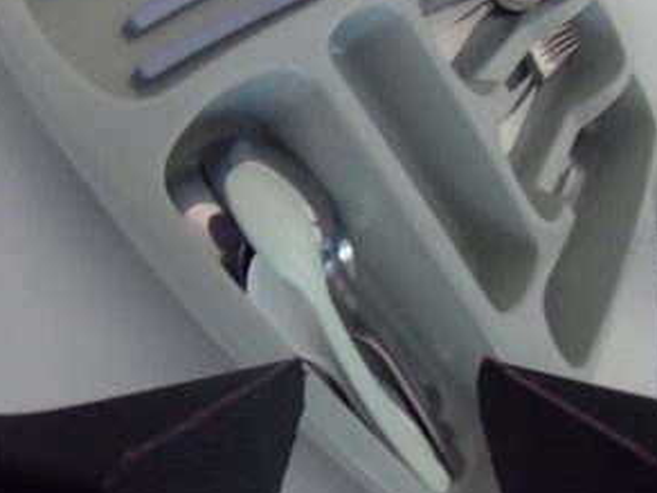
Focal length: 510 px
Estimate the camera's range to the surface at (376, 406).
~0.170 m
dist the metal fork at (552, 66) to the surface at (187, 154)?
~0.280 m
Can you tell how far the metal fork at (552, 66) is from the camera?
~0.323 m
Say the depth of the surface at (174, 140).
~0.122 m
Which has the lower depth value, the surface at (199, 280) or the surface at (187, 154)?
the surface at (199, 280)
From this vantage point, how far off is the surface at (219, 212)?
~0.156 m
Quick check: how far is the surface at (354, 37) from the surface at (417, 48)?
~0.023 m
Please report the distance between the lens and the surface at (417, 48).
~0.174 m
